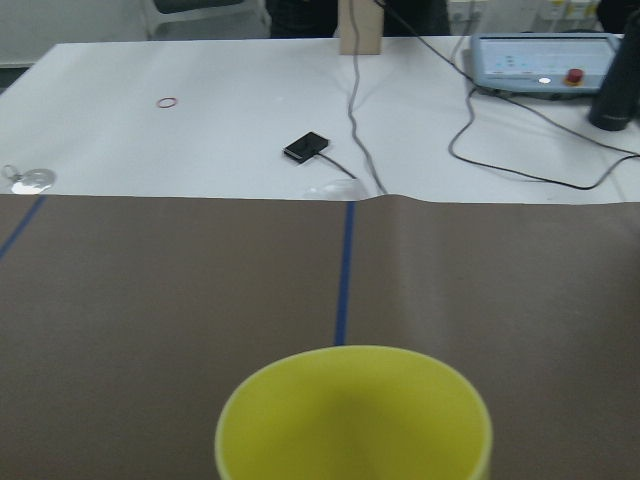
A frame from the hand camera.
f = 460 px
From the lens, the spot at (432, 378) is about 5.9 in away.
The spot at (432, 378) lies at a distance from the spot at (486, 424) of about 0.9 in.
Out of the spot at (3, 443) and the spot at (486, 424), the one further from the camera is the spot at (3, 443).
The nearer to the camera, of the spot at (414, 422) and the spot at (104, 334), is the spot at (414, 422).
